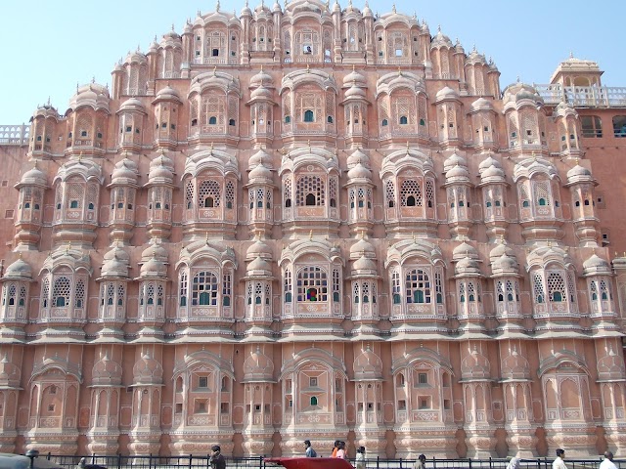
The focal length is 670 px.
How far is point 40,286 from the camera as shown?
32781mm

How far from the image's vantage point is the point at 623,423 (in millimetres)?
30641

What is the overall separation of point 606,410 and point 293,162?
19244mm

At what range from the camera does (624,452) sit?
30172 millimetres

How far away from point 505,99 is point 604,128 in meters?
8.45

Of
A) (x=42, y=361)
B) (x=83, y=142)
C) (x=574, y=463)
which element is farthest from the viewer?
(x=83, y=142)

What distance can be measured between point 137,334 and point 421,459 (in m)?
18.3

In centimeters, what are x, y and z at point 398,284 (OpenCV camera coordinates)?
(417, 245, 3266)

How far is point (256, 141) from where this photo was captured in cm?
3666

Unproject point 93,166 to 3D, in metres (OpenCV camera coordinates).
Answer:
(-11.52, -3.57, 35.16)

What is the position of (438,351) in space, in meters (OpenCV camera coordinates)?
(5.94, 5.52, 31.66)

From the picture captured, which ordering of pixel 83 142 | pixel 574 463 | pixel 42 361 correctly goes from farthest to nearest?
pixel 83 142
pixel 42 361
pixel 574 463

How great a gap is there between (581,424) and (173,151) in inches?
961

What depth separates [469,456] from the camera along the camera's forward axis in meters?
30.4

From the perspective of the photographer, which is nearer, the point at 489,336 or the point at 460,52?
the point at 489,336

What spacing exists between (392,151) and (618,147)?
15144 millimetres

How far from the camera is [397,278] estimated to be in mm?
32750

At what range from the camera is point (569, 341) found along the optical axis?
31891 mm

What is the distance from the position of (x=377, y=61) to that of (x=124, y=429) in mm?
24620

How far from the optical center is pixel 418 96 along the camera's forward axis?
37.3 meters

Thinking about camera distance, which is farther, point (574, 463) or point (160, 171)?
point (160, 171)

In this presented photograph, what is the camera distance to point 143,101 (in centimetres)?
3769

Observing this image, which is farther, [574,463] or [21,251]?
[21,251]
